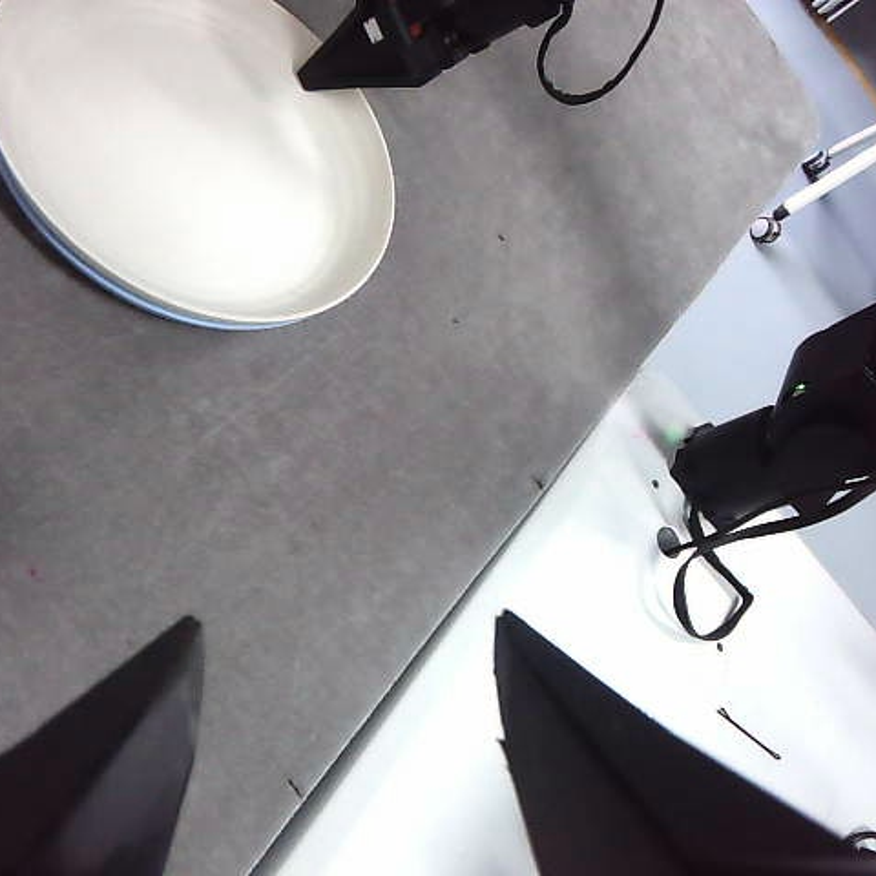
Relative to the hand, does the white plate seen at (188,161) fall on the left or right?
Left.

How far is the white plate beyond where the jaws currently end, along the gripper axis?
337 millimetres.

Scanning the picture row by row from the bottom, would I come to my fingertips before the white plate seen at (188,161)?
Yes.

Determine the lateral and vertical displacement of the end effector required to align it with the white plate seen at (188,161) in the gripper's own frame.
83 millimetres to the left; 56 millimetres up.

